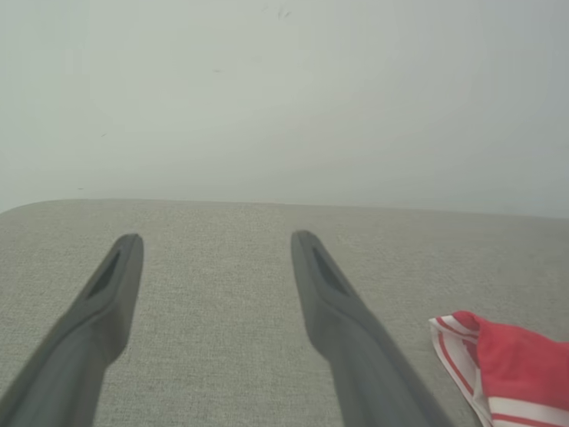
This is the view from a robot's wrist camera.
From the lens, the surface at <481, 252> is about 447 millimetres away.
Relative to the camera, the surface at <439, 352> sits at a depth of 299 millimetres.
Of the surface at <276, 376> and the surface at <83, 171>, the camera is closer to the surface at <276, 376>.
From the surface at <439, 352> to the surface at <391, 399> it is 267 millimetres.
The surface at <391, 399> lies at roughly 62 millimetres from the camera.
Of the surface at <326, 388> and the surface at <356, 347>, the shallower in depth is the surface at <356, 347>.
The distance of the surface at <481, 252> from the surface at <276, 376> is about 298 millimetres.
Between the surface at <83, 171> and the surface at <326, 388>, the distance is 633 millimetres.
